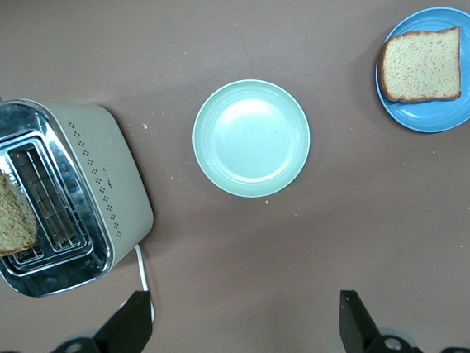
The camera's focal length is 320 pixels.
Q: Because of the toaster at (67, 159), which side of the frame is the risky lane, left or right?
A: left
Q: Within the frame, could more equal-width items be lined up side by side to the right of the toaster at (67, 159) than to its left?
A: yes
